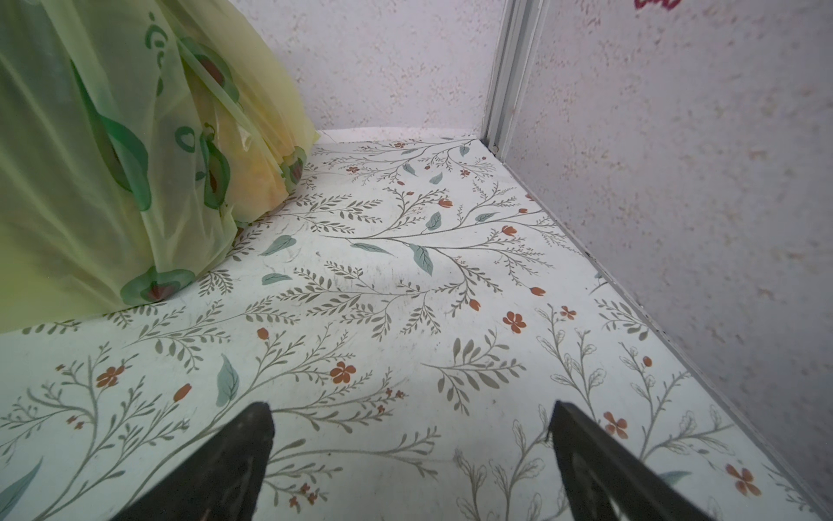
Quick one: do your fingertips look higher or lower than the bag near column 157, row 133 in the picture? Lower.
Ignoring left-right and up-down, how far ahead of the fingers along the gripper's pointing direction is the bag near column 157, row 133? Approximately 0.115m.
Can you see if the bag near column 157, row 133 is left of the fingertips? yes
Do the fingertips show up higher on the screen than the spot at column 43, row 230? No.
